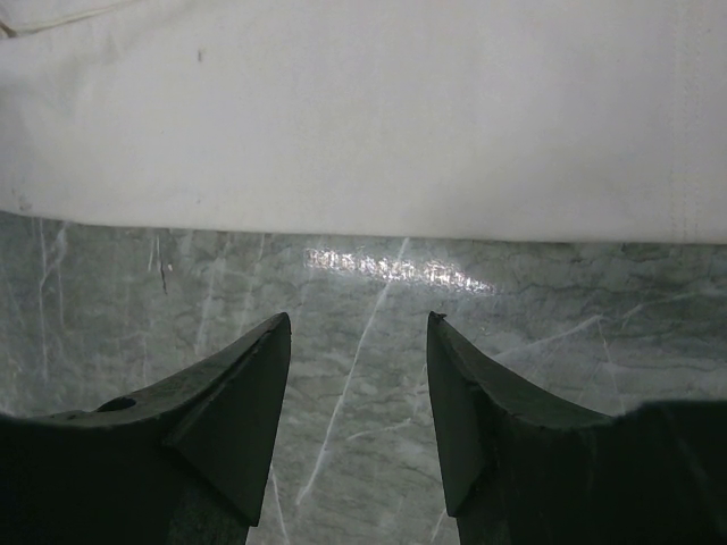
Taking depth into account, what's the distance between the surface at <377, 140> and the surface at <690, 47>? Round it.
Around 4 inches, point to point.

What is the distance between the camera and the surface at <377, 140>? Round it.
About 8 inches.

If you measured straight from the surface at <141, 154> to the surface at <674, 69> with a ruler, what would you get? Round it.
It comes to 10 inches.

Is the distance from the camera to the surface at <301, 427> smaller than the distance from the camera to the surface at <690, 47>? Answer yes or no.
No

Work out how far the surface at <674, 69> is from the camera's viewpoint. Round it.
Estimated at 5 inches.

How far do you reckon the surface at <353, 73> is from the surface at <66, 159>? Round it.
Estimated: 9 inches.

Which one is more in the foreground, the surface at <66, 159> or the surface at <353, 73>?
The nearer one is the surface at <353, 73>.

